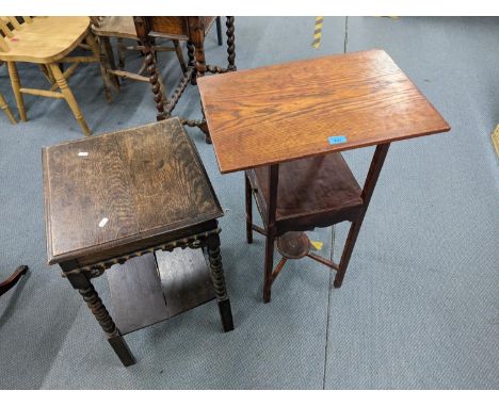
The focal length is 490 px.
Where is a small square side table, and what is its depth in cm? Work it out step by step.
Pixel: (135, 225)
Edge pixels: (101, 135), (170, 316)
Size in the image = sqrt((170 - 101)^2 + (316 - 135)^2) = 194 px
True size: about 50.7 cm
Depth = focal length * true size / size in the image = 490 * 50.7 / 194 = 128.1 cm
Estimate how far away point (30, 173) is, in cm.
221.4
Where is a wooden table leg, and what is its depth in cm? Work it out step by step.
Pixel: (366, 200)
Edge pixels: (336, 287), (384, 144)
Size in the image = sqrt((384 - 336)^2 + (287 - 144)^2) = 151 px
True size: about 39.7 cm
Depth = focal length * true size / size in the image = 490 * 39.7 / 151 = 128.8 cm
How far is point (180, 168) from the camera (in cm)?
132.0
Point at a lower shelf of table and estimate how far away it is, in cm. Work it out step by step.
Pixel: (158, 287)
Edge pixels: (112, 305), (207, 269)
Size in the image = sqrt((207 - 112)^2 + (305 - 269)^2) = 102 px
True size: about 33.1 cm
Depth = focal length * true size / size in the image = 490 * 33.1 / 102 = 159.0 cm
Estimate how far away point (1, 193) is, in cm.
212.0
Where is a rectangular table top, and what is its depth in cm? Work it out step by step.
Pixel: (314, 109)
Edge pixels: (207, 119), (424, 98)
Size in the image = sqrt((424 - 207)^2 + (119 - 98)^2) = 218 px
True size: about 52.0 cm
Depth = focal length * true size / size in the image = 490 * 52.0 / 218 = 116.9 cm
